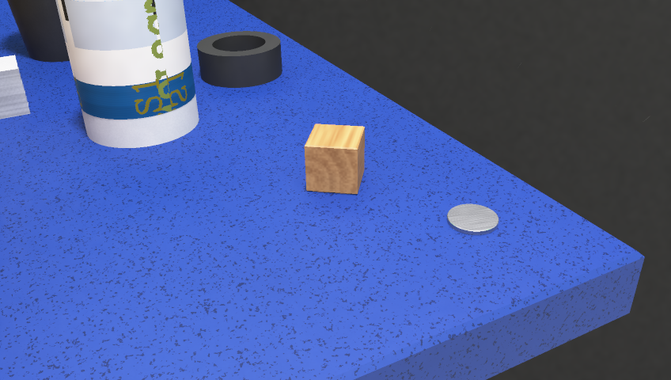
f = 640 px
distance the coin @ (472, 219) to the block @ (335, 158) = 6.0 cm
deeper object, the surface at (41, 29) vs the block @ (335, 158) = The surface at (41, 29)
lens-to-coin @ (472, 219) distance = 24.6 cm
depth at the surface at (399, 364) = 18.9 cm
range the surface at (399, 364) to the surface at (30, 10) = 34.1 cm
viewer distance to the surface at (272, 376) = 18.1 cm
nearer of the surface at (29, 112) and the surface at (650, 256) = The surface at (29, 112)
